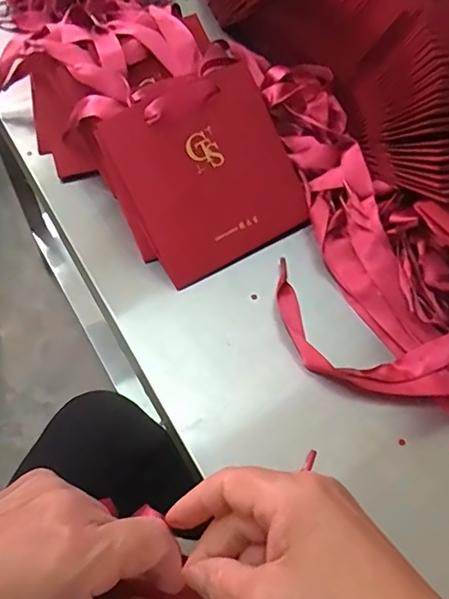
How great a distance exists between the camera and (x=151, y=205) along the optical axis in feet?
1.344

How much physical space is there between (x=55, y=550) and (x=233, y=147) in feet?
1.089

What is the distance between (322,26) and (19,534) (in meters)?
0.491

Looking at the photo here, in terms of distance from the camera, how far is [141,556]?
0.203m

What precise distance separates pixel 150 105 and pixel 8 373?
1092 millimetres

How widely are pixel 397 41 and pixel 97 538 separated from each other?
1.407ft

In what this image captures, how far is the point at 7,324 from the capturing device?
1.295 metres

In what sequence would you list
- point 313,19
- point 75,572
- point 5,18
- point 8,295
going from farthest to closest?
point 8,295 > point 5,18 > point 313,19 > point 75,572

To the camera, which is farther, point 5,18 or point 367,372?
point 5,18

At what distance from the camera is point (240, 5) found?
559 mm

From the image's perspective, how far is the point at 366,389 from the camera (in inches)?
14.51

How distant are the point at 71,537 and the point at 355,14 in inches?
18.42

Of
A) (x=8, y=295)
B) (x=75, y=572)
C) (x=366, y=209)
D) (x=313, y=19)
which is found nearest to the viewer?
(x=75, y=572)

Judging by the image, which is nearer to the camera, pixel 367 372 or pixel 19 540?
pixel 19 540

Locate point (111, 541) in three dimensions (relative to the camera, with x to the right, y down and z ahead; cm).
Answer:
(-4.6, 9.8, 19.6)

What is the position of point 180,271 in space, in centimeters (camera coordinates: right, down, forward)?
(-3.6, -2.3, 41.4)

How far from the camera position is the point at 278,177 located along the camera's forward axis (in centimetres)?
43.9

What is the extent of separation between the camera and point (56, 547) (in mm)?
187

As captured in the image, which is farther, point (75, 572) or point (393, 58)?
point (393, 58)

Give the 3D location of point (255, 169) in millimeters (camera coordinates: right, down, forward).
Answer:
(26, -108, 431)

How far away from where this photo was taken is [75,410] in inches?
20.98

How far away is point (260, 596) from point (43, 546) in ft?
0.290

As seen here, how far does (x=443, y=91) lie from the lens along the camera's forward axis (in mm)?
380
